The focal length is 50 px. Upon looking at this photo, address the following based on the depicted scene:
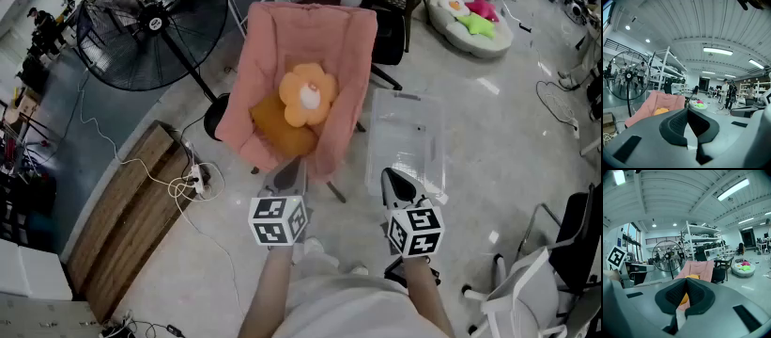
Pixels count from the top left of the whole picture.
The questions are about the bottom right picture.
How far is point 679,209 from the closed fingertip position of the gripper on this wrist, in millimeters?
2562

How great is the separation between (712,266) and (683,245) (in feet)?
4.663

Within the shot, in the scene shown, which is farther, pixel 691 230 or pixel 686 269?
pixel 691 230

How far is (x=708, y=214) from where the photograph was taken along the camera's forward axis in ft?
7.292

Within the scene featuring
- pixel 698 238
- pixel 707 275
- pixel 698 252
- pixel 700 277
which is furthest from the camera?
pixel 698 238

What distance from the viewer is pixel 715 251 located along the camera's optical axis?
7.773ft

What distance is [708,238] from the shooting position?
172.7cm

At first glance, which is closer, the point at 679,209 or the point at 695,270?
the point at 695,270

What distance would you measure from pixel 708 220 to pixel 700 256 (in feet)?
9.372

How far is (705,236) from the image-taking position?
6.430ft

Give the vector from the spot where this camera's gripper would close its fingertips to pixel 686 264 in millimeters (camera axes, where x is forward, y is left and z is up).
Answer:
(994, -4, -175)

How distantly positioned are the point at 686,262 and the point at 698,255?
334mm

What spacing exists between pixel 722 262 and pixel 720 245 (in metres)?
1.323

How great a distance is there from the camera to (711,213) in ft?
6.917

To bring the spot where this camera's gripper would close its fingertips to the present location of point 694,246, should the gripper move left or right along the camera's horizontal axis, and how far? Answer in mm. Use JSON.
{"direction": "right", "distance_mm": 256}

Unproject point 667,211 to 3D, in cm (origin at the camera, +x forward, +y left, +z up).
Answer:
(160.9, 83.3, 178.8)

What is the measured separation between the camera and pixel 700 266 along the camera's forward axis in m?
0.886

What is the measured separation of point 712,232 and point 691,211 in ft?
4.659

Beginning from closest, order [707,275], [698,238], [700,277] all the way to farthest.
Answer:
[707,275] < [700,277] < [698,238]

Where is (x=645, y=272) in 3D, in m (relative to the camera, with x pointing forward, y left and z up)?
(0.139, 0.145, -0.065)

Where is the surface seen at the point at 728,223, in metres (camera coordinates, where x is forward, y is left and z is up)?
(3.060, -3.531, 2.577)

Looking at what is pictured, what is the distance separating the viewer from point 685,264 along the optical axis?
110.1 centimetres

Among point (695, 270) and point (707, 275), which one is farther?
point (695, 270)

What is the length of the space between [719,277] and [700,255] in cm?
68.6

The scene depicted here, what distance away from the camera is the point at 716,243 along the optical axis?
224.0cm

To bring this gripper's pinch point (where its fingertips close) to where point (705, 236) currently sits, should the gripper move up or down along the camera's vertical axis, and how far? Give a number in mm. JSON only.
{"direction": "up", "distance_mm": 775}

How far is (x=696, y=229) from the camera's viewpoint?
177.2cm
